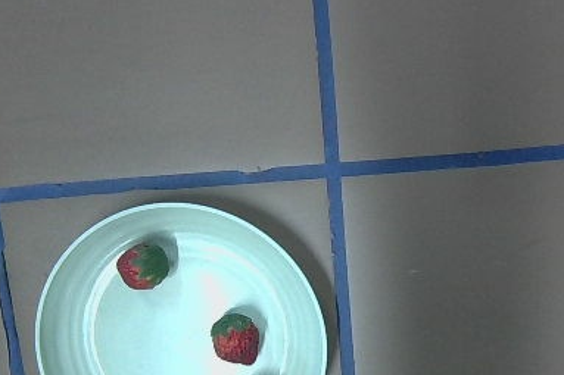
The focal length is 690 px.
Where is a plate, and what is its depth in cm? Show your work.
Location: (105, 371)
Edges: (36, 324), (327, 357)
Size in pixels = sqrt((327 - 36)^2 + (357 - 324)^2) = 293 px
Real size: about 19.7 cm
Distance from the camera = focal length * real size / size in pixels = 690 * 19.7 / 293 = 46.4 cm
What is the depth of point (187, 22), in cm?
44.3
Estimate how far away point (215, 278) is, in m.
0.471
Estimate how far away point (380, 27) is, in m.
0.441
